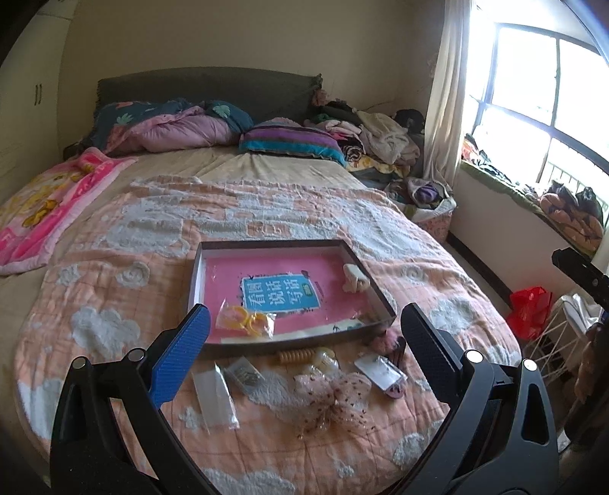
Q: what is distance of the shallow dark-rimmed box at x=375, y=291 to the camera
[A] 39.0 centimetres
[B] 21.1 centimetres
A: [A] 39.0 centimetres
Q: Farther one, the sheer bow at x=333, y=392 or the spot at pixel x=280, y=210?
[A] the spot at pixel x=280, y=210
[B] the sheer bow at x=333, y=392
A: [A] the spot at pixel x=280, y=210
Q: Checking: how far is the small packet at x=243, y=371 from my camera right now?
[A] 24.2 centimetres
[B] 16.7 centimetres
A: [A] 24.2 centimetres
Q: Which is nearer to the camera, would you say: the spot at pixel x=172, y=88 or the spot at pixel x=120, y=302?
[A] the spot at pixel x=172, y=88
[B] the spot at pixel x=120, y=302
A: [B] the spot at pixel x=120, y=302
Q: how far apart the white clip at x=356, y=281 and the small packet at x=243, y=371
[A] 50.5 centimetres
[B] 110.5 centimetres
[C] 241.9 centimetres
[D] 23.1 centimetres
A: [D] 23.1 centimetres
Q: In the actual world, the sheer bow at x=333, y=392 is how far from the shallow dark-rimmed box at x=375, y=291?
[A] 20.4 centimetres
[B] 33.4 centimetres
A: [A] 20.4 centimetres
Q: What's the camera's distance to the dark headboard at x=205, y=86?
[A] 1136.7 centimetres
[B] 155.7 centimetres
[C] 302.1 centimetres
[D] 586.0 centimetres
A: [B] 155.7 centimetres
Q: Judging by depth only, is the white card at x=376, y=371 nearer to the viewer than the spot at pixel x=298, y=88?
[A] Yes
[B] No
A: [A] Yes
